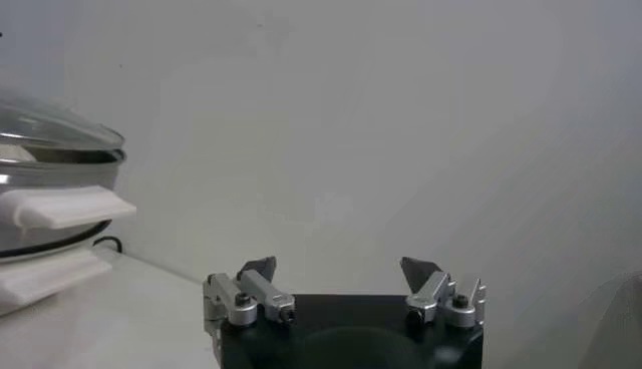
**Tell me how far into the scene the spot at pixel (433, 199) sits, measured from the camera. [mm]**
Roughly 542 mm from the viewpoint.

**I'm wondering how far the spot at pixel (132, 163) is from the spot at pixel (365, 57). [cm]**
About 45.6 cm, straight-line.

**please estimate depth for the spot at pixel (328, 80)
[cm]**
The camera is 54.9 cm from the spot at pixel (328, 80).

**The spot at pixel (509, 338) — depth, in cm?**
Roughly 54.9 cm.

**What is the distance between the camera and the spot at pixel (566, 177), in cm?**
It's about 51.1 cm away.

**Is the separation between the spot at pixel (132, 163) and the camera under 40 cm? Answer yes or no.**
No

